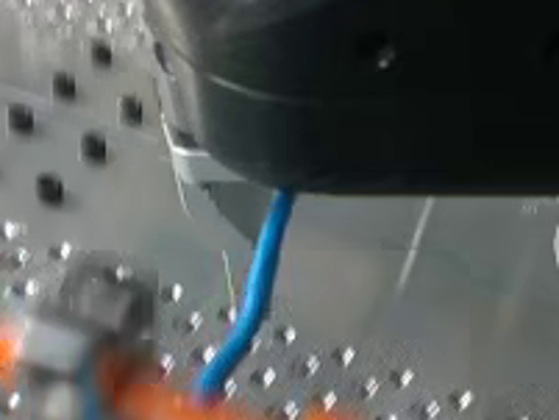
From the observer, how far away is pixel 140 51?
39.1 cm

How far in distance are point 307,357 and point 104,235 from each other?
0.09m

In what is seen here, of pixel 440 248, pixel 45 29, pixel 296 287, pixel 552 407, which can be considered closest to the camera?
pixel 552 407

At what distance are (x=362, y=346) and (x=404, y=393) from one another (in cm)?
2.2

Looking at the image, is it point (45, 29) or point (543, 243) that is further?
point (45, 29)

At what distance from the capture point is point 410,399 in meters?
0.26

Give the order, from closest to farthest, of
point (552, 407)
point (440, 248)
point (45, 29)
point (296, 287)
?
1. point (552, 407)
2. point (296, 287)
3. point (440, 248)
4. point (45, 29)

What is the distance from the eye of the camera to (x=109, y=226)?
303 mm

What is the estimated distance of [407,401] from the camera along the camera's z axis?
26.2 cm

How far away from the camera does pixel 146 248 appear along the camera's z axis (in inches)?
11.72

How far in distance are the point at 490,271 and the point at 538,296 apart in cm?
2.0

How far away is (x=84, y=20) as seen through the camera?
0.41 meters

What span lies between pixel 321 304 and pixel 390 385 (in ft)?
0.13

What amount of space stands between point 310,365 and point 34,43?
20.4 cm

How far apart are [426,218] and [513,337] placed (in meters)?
0.07

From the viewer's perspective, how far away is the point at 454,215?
1.110 ft

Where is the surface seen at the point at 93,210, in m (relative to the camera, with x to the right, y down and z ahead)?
(-0.066, 0.000, 0.308)

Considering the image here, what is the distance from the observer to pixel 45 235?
29.5 cm

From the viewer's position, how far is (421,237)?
325 millimetres

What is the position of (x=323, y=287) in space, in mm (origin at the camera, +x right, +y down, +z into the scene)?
(16, 27, 296)

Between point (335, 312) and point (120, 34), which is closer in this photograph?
point (335, 312)

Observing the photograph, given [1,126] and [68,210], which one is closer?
[68,210]

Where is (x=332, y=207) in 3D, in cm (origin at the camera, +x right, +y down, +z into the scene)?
(2.1, -0.1, 33.1)
